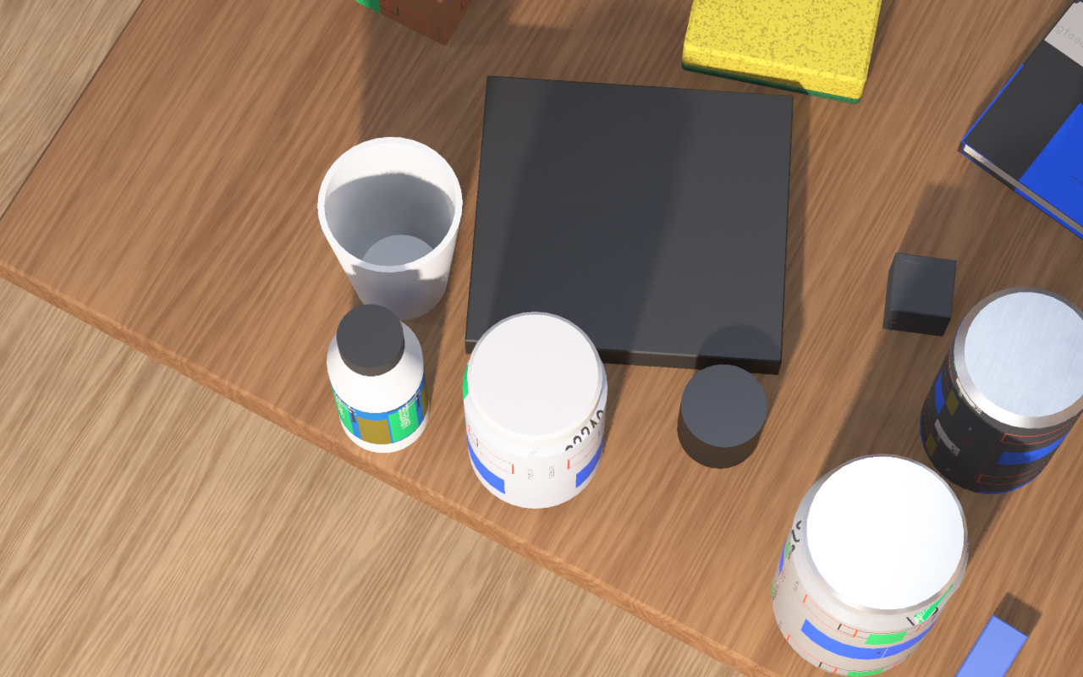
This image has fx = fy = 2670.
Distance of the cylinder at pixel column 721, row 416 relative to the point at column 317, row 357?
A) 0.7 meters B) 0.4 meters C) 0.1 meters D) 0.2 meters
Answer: D)
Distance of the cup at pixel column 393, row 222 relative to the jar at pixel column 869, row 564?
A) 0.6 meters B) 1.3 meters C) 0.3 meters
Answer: C)
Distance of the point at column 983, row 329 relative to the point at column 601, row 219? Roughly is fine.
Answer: 0.2 meters.
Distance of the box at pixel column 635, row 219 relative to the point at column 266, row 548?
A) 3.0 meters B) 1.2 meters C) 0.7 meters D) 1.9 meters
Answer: C)
